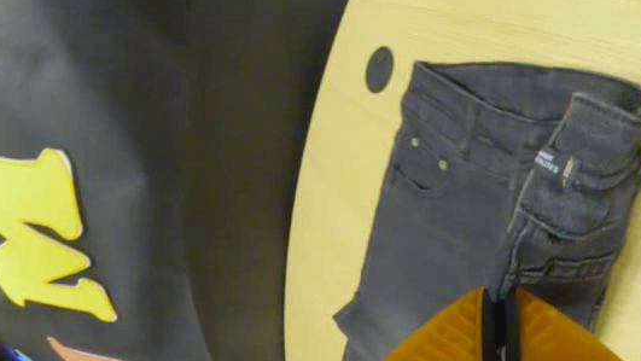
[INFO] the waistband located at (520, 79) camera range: 9.0 inches.
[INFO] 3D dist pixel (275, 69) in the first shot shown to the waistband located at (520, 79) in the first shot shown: 15.0 inches.
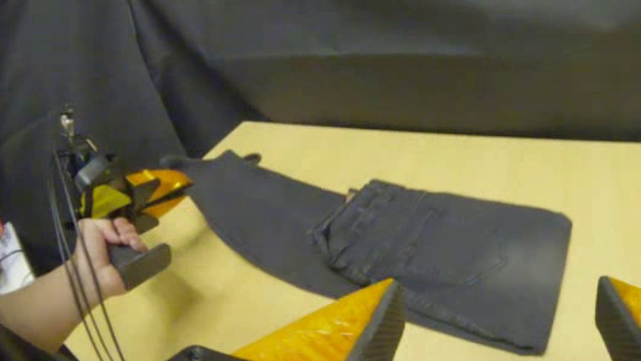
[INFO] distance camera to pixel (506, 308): 13.8 inches.
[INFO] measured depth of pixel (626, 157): 17.7 inches.
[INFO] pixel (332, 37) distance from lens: 25.3 inches.
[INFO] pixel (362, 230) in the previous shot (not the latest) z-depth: 18.6 inches.
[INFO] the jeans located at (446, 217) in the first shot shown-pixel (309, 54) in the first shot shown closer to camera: The jeans located at (446, 217) in the first shot shown.
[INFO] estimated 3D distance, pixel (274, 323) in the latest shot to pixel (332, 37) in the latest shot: 20.3 inches.
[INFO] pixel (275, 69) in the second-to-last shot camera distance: 21.1 inches.
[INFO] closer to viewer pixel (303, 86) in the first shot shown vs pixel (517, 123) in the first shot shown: Pixel (517, 123) in the first shot shown.
